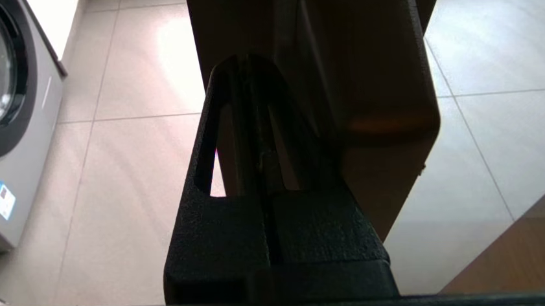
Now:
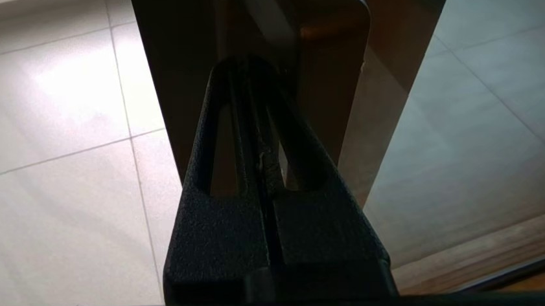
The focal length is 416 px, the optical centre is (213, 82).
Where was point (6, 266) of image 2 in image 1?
[143, 202]
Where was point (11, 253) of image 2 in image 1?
[148, 192]
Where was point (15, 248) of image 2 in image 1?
[152, 188]
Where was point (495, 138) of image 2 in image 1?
out of view
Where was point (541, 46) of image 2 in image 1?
out of view
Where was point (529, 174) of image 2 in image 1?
out of view
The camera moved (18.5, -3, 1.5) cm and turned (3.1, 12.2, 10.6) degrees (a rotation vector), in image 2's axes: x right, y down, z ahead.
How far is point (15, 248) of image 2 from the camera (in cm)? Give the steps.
Match in image 1: (152, 188)
Lens distortion: small
With the camera's turn undone = (152, 188) rotated by (-3.1, -12.2, -10.6) degrees = (81, 237)
Disparity in x = 81 − 15 = 66 px
Pixels from centre = 81 − 213 = -132 px
Depth = (focal length × move right − pixels from centre × move ahead) ÷ disparity = (416 × 18.5 − (-132) × 1.5) ÷ 66 = (7696 − (-198)) ÷ 66 = 7894 ÷ 66 = 119.6 cm
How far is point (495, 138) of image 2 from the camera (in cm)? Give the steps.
Match in image 1: out of view, so can't triangulate
Depth by eye ≈ 130.0 cm
